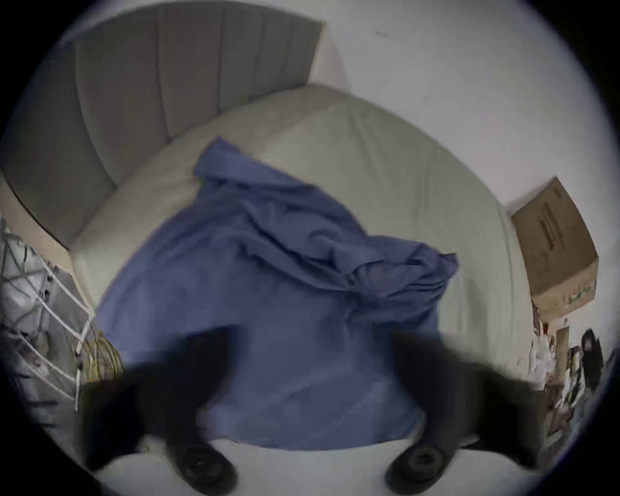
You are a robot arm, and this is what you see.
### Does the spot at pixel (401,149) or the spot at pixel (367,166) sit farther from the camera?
Seen from the camera, of the spot at pixel (401,149) and the spot at pixel (367,166) the further one is the spot at pixel (401,149).

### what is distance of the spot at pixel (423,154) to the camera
Relative to the camera, the spot at pixel (423,154) sits at a depth of 52.6 cm.

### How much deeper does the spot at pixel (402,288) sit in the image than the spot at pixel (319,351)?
Relative to the camera, the spot at pixel (402,288) is deeper than the spot at pixel (319,351) by 6.1 cm.

